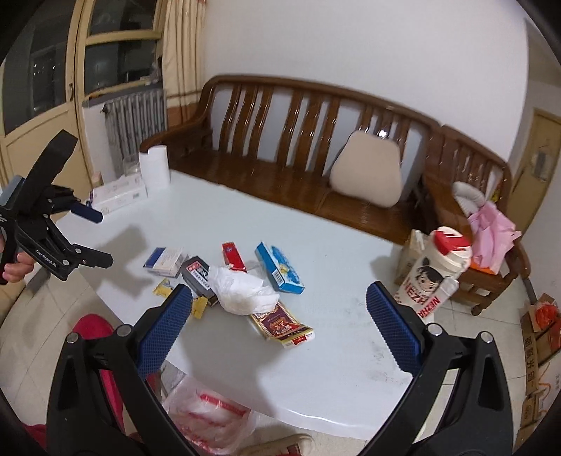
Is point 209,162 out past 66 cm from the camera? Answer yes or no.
yes

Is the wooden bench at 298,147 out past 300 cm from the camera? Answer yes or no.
no

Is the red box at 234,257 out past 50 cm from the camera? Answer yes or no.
no

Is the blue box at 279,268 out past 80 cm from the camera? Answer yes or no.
no

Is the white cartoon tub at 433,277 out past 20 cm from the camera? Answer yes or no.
yes

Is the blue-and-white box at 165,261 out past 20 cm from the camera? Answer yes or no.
yes

